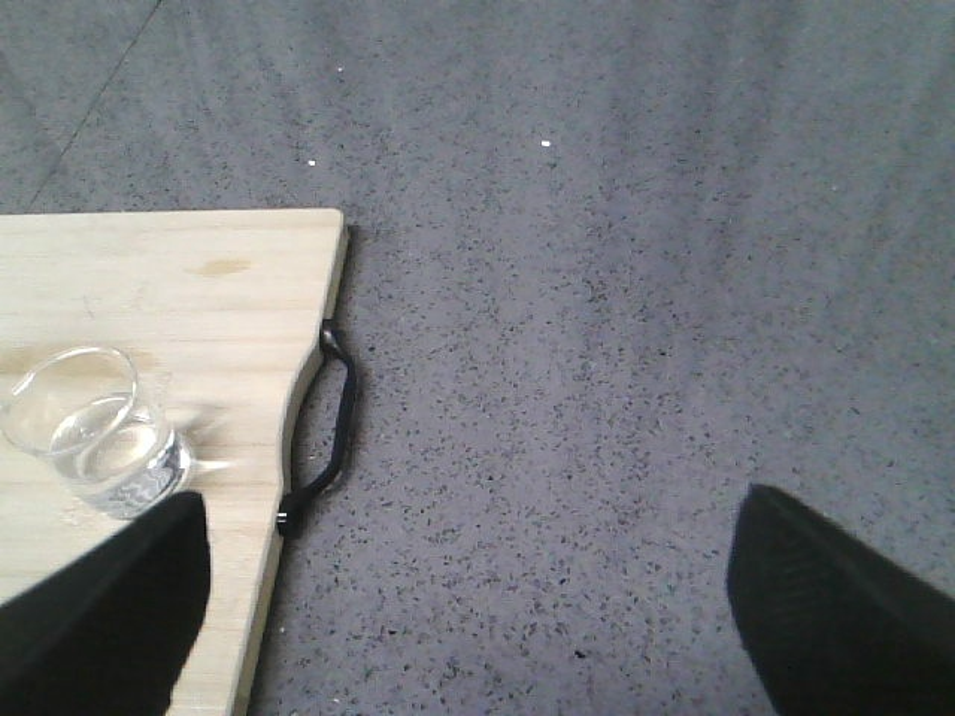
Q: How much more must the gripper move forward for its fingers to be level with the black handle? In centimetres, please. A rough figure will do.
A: 17 cm.
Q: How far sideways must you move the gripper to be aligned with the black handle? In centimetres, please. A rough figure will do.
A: Left 8 cm.
